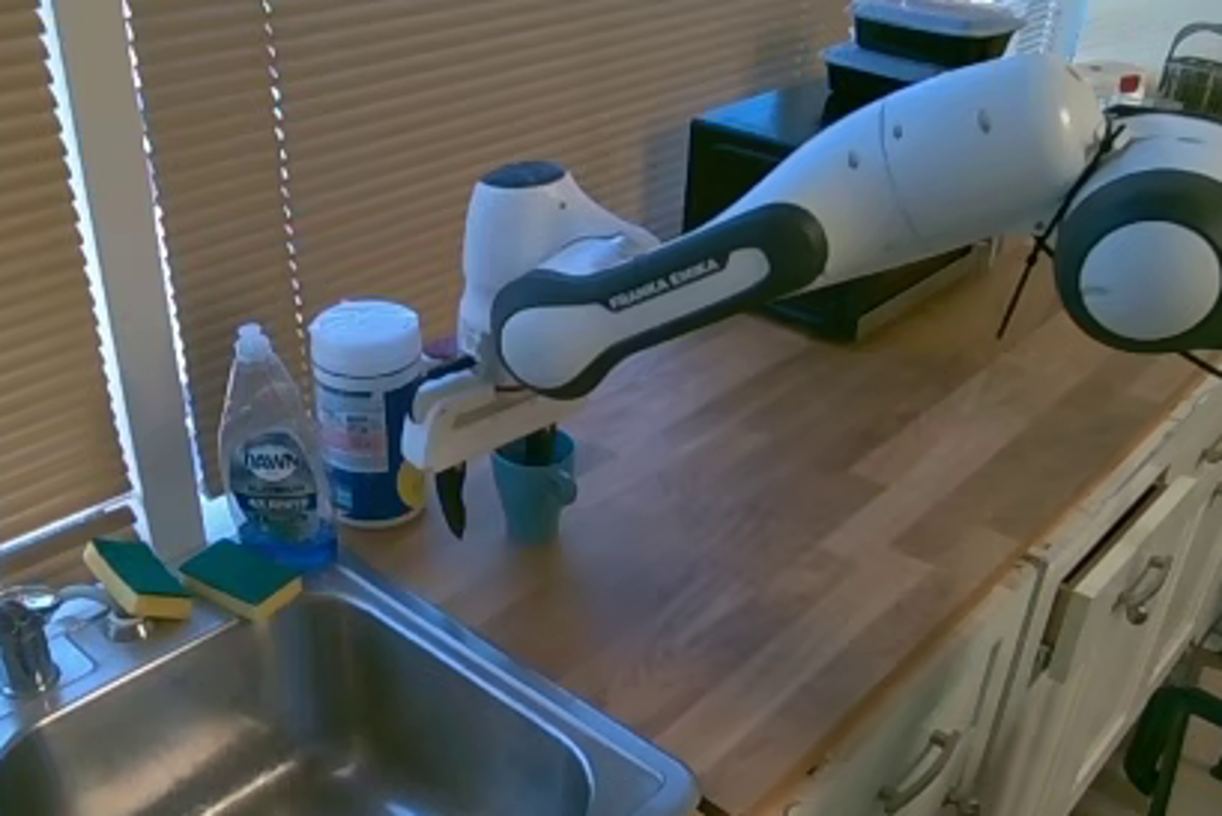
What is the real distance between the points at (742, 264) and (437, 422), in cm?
31.7
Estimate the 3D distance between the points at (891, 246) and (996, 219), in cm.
6.4
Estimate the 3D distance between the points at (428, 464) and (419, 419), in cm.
4.2
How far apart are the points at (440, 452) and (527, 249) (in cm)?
19.5
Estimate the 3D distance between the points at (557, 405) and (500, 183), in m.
0.241
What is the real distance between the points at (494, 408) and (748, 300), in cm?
30.8
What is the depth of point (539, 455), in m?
1.134
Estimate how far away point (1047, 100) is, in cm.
69.9
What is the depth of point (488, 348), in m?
1.000
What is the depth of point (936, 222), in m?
0.752
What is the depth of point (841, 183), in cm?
76.7
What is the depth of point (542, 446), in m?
1.130
